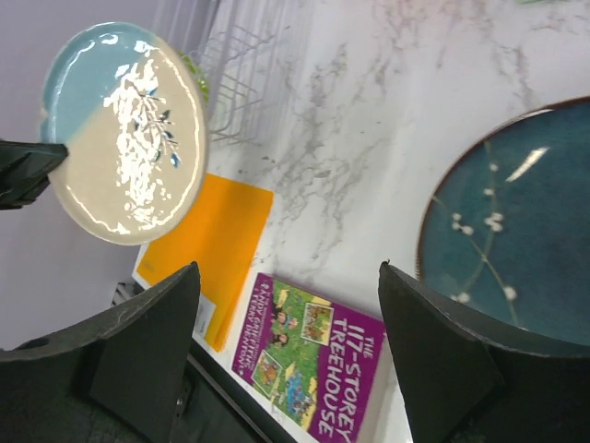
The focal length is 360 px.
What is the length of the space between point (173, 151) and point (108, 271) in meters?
0.614

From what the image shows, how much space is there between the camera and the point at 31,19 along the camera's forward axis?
0.634m

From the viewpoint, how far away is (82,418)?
0.067 meters

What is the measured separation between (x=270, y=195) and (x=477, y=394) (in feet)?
1.515

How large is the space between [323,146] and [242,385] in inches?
12.98

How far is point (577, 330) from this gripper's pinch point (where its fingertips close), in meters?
0.215

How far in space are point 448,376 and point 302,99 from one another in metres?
0.487

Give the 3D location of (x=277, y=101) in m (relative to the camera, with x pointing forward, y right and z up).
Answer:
(0.560, -0.024, 0.187)

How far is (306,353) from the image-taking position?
38.2 cm

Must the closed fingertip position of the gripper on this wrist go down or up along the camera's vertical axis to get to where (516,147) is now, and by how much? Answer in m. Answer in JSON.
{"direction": "up", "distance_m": 0.079}

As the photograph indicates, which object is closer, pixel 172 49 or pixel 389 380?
pixel 172 49

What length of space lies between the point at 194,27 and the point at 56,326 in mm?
731

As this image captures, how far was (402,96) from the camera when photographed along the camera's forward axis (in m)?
0.399

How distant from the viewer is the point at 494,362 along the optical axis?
63 millimetres

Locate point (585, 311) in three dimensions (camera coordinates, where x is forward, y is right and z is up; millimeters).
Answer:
(236, 194, -59)

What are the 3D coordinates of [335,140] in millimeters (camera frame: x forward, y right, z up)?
(457, 53, 103)

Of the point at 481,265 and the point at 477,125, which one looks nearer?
the point at 481,265

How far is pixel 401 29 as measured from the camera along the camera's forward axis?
42.2cm

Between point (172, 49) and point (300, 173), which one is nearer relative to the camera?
point (172, 49)

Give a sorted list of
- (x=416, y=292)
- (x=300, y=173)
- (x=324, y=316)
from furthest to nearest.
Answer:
(x=300, y=173) > (x=324, y=316) > (x=416, y=292)

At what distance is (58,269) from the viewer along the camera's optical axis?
75.0 centimetres

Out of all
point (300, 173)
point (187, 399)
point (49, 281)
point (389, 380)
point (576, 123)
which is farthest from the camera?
point (49, 281)

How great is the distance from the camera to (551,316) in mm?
248

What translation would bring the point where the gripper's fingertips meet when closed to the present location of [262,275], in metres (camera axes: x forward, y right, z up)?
(0.310, -0.038, -0.047)

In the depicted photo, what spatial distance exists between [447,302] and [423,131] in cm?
30.8

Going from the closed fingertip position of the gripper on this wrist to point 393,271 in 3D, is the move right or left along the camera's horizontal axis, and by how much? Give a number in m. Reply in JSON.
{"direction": "right", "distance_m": 0.038}

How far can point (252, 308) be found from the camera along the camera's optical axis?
0.458 metres
